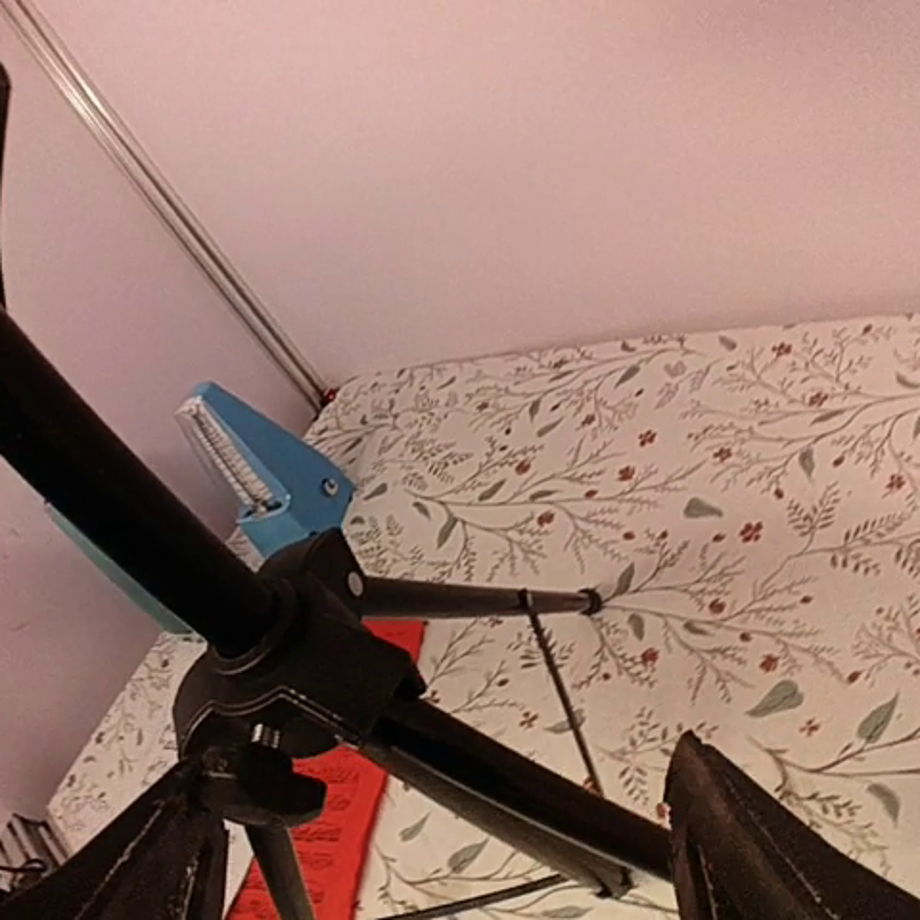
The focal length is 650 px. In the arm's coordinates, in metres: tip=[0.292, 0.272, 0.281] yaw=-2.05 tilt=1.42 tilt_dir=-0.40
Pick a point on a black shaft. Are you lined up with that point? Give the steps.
Black shaft: at (33, 416)
Spot straight below the gripper: below the picture
Offset right in the picture ≈ -0.039 m
Offset up in the picture ≈ 0.038 m
Picture right, in the arm's axes = (cos(yaw), sin(yaw)) = (cos(-2.05), sin(-2.05)) = (-0.461, -0.887)
Picture up, in the arm's axes = (-sin(yaw), cos(yaw)) = (0.887, -0.461)
Move = offset right × picture right + offset up × picture up = -0.039 × (-0.461, -0.887) + 0.038 × (0.887, -0.461) = (0.052, 0.017) m
New position = tip + move = (0.292, 0.272) + (0.052, 0.017) = (0.344, 0.289) m
Distance to move = √(0.052² + 0.017²) = 0.055 m
Lined up (within 0.02 m)? 0.055 ≥ 0.02, so no
